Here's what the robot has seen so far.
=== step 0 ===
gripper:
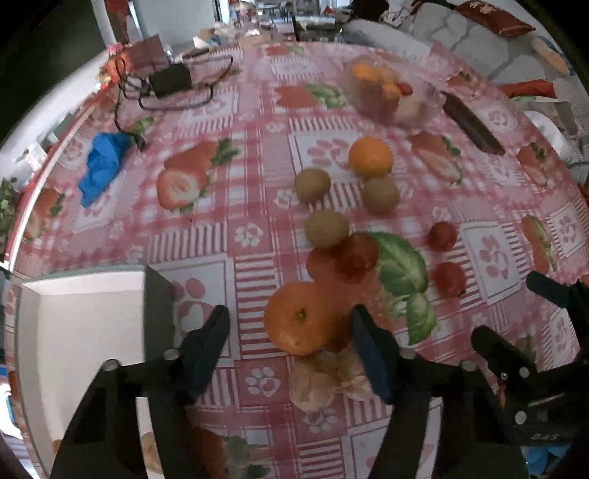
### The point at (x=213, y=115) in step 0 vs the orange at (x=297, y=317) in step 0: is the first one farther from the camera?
Yes

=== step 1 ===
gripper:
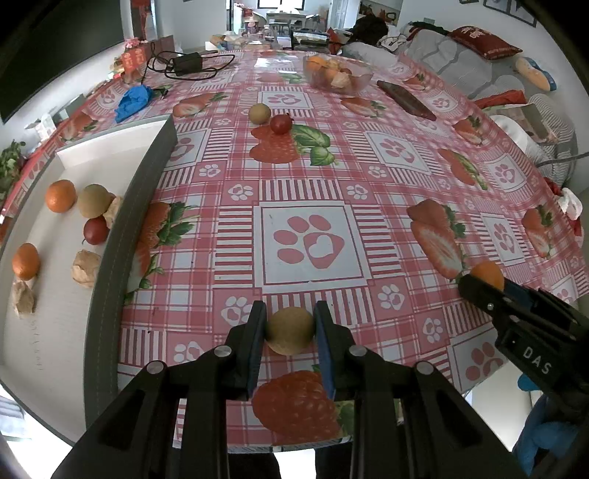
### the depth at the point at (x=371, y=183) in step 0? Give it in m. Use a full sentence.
The point at (x=371, y=183) in step 0 lies at roughly 0.145 m from the camera.

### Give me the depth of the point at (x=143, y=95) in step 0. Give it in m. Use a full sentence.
From where the picture was taken, the point at (x=143, y=95) in step 0 is about 0.237 m away.

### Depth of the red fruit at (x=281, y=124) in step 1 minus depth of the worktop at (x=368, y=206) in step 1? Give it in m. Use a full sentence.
With the worktop at (x=368, y=206) in step 1 set to zero depth, the red fruit at (x=281, y=124) in step 1 sits at 0.031 m.

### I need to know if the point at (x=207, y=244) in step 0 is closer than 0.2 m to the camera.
Yes

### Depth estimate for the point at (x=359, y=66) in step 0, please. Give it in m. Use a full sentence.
Relative to the camera, the point at (x=359, y=66) in step 0 sits at a depth of 0.182 m.

